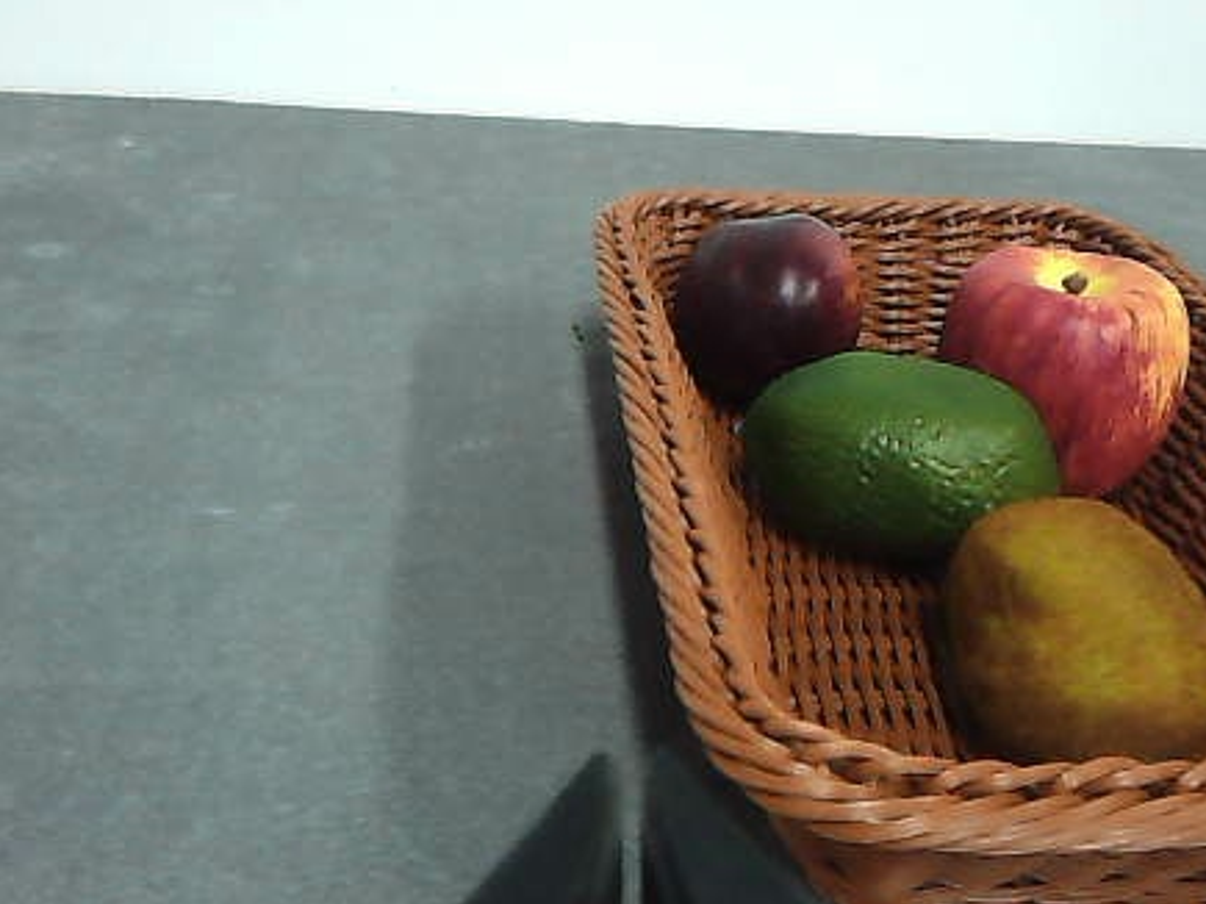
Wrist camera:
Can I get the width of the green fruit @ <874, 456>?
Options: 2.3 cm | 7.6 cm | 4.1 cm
7.6 cm

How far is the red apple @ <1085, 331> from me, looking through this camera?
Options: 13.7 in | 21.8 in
13.7 in

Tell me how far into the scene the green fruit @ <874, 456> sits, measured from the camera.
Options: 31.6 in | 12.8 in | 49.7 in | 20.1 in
12.8 in

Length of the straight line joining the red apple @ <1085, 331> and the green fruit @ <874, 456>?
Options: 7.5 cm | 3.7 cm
7.5 cm

